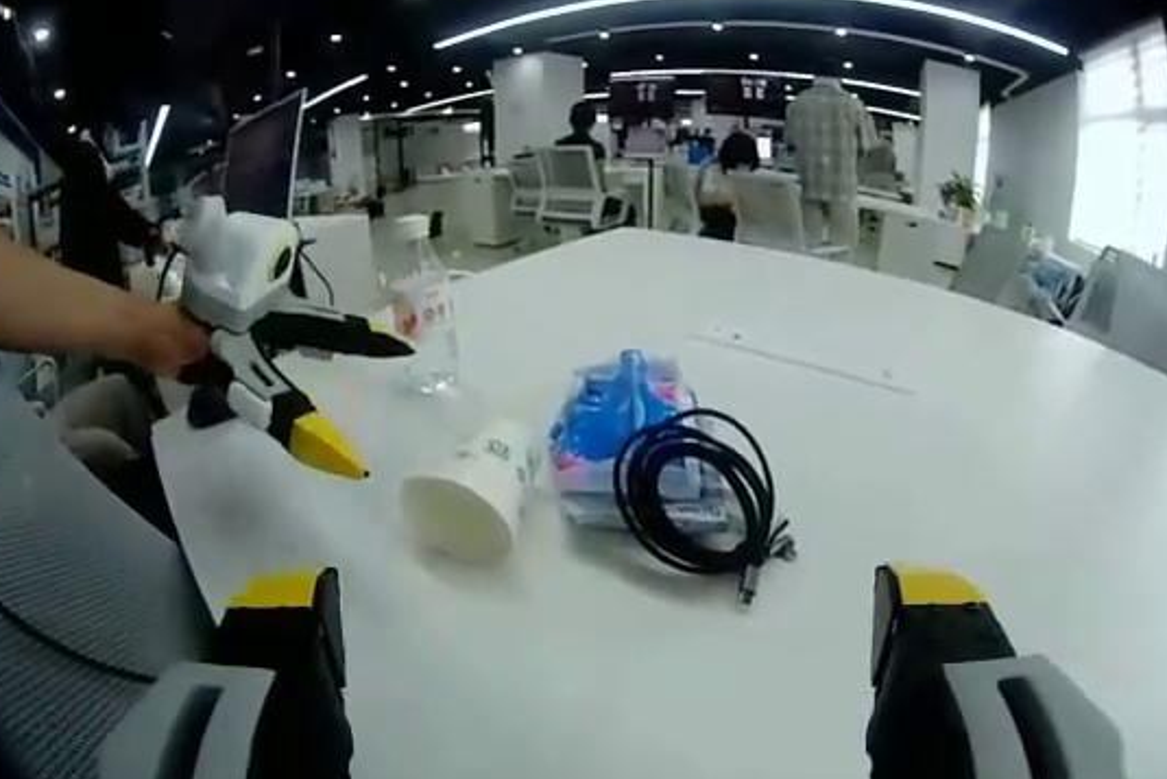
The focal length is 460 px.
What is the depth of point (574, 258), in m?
0.922
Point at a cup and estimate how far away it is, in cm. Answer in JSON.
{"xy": [461, 505], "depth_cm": 25.0}
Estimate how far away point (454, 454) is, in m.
0.273
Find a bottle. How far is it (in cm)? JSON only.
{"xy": [424, 306], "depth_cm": 40.8}
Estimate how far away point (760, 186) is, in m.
1.955
